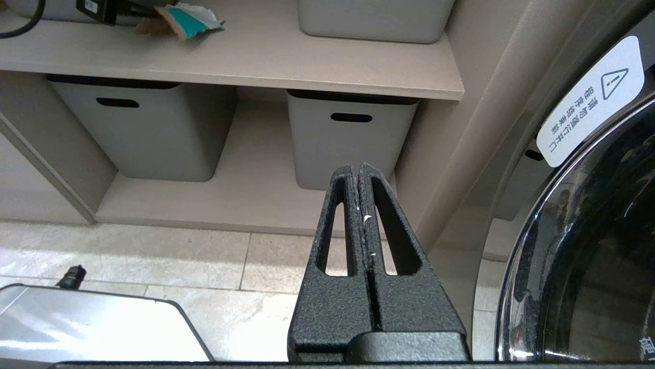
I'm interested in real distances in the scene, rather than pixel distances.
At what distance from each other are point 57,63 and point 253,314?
56.8 cm

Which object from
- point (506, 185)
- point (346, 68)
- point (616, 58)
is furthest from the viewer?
point (346, 68)

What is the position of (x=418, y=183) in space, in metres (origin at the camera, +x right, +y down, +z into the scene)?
(0.191, -0.006, 0.712)

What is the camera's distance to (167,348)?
1.441 ft

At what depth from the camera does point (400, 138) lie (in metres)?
0.728

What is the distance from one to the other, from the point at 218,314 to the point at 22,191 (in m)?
0.480

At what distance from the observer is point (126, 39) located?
52.3cm

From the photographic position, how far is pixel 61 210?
2.424 ft

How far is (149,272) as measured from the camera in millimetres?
763

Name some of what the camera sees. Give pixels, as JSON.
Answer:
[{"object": "washing machine door", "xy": [589, 255]}]

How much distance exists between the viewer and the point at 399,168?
2.833 feet

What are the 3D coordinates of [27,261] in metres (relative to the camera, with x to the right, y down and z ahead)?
(-0.713, 0.176, 0.761)

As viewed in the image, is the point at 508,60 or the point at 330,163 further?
the point at 330,163

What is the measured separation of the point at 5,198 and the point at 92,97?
12.08 inches

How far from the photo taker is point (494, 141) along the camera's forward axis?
19.46 inches

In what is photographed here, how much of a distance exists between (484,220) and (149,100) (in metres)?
0.639

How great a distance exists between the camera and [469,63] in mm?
491

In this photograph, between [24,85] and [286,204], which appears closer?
[24,85]
